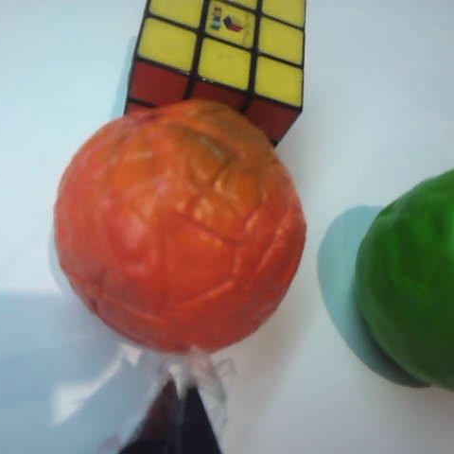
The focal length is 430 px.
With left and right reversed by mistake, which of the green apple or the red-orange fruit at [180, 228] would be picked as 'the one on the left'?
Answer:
The green apple.
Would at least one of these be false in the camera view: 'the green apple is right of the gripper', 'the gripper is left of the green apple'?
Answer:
No.
